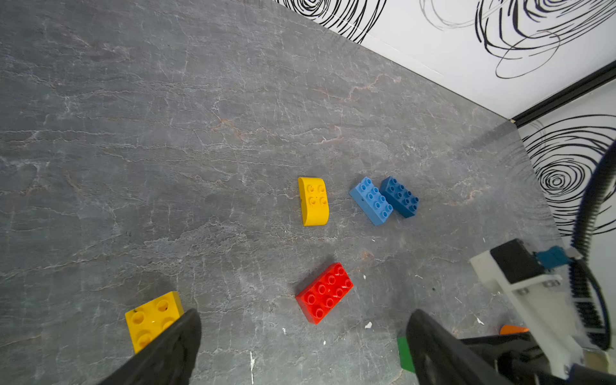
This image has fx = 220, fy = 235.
**Let me know the depth of the red oblong brick at column 325, row 293. In cm, please. Number only.**
24.3

**how far away is the yellow square brick at column 149, row 316 from the camera in this shot
In cm, please. Number only.**
16.2

**Tell me if the surface at column 324, row 62 is nearer to the camera than 30 centimeters. True or false?**
false

**How far from the camera would you say the surface at column 329, row 86 is? In cm, please. Number only.**
39.2

**Ranking the surface at column 376, row 349 and the surface at column 441, row 97 by distance from the camera, which comes out farther?**
surface at column 441, row 97

**Determine whether the surface at column 432, row 136 is located at a distance greater than 70 centimeters from the camera. True or false?**
false

**Depth reading at the surface at column 298, row 73? In cm, please. Number only.**
37.1

